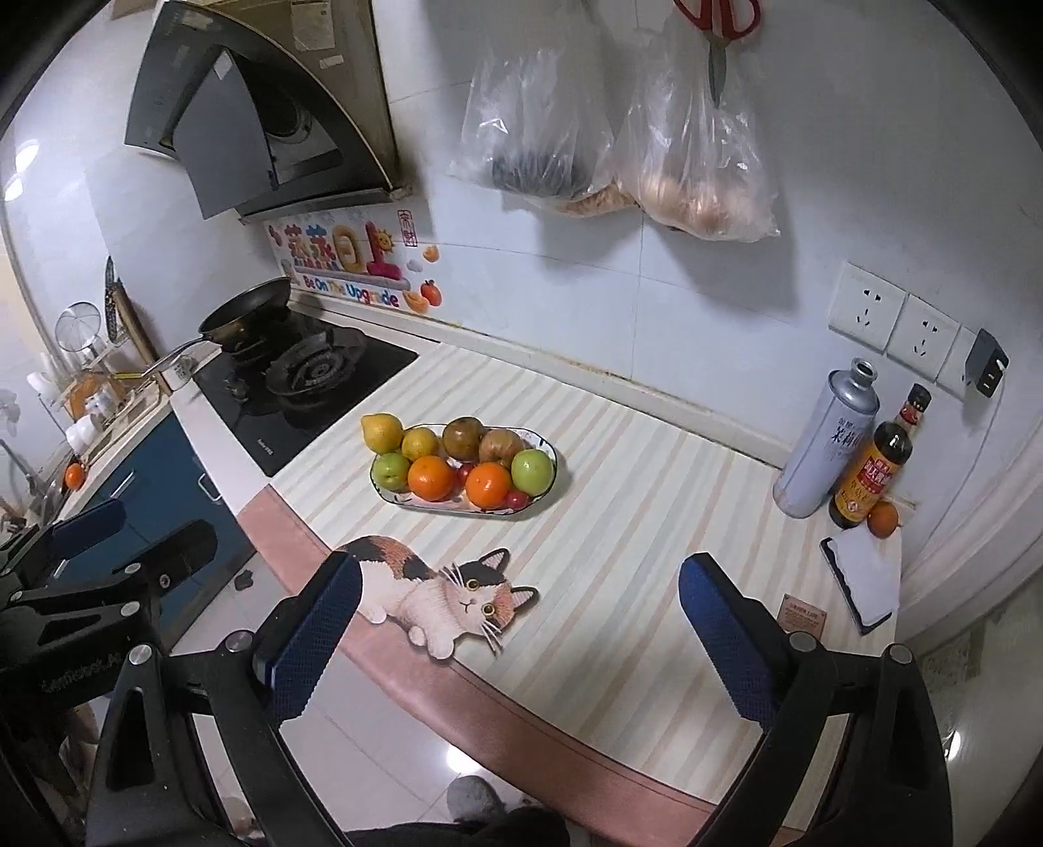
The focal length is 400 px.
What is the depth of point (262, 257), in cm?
108.2
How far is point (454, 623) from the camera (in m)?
0.444
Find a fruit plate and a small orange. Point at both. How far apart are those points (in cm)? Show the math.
Fruit plate: pixel (454, 504), depth ≈ 55.1 cm
Small orange: pixel (432, 477), depth ≈ 53.5 cm
Difference across the image ≈ 4.7 cm
Depth difference = 55.1 − 53.5 = 1.6 cm
Total distance = √(difference across the image² + depth difference²) = √(4.7² + 1.6²) = 5.0 cm
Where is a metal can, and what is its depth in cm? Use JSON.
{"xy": [849, 404], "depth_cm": 34.4}
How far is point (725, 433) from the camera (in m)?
0.579
